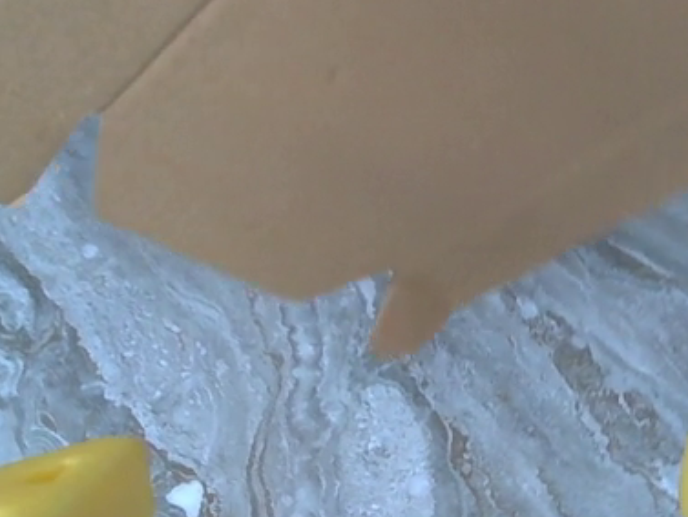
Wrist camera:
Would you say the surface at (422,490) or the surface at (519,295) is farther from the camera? the surface at (519,295)
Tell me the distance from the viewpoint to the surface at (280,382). ~44.3 centimeters
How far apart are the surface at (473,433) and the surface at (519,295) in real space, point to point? ~10.0 centimeters
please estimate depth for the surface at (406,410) ~43.4 centimeters
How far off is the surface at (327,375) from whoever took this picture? ~44.5 centimeters
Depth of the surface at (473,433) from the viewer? ~42.5 centimeters
